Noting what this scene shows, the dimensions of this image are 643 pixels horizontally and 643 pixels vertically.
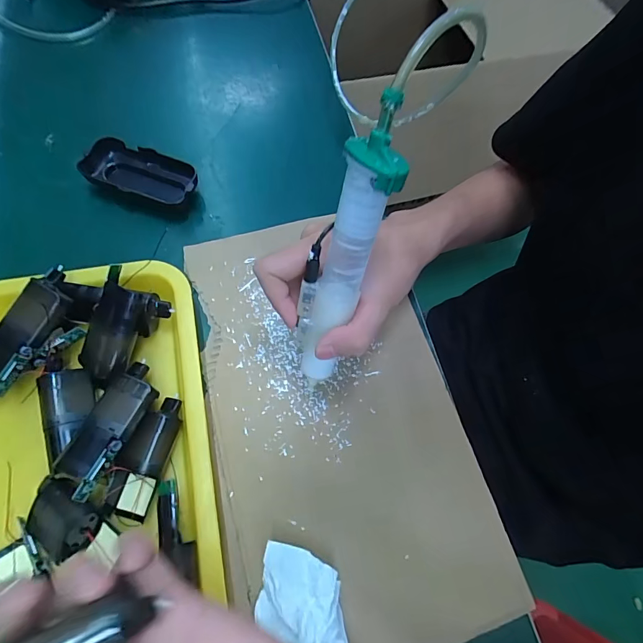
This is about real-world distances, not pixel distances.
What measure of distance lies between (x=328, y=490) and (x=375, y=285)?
167mm

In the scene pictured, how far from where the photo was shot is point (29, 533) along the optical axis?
10.60 inches

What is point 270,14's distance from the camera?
54.1 centimetres

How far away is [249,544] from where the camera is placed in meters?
0.286

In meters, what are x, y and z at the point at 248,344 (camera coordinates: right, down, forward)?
(-0.065, 0.020, 0.343)

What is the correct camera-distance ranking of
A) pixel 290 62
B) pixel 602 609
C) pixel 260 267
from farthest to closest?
pixel 602 609 > pixel 290 62 > pixel 260 267

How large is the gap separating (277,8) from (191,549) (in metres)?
0.652

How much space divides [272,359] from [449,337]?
0.763ft

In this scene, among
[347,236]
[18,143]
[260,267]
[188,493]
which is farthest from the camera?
[18,143]

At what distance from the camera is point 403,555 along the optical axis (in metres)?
0.292

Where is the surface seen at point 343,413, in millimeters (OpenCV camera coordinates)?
(19, 78, 326)

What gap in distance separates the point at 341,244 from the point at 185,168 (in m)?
0.244

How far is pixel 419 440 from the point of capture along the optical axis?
1.058 ft

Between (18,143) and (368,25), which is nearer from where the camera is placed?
(18,143)

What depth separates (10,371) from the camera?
0.285 meters

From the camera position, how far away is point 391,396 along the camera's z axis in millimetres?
335

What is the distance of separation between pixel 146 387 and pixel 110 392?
0.087 ft

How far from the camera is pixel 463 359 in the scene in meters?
0.427

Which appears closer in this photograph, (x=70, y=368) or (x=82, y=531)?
(x=82, y=531)

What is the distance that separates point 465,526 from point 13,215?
19.71 inches

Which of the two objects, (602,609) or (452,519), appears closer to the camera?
(452,519)

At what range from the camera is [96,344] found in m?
0.305

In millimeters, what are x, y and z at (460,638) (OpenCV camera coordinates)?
(99, 227, 276)
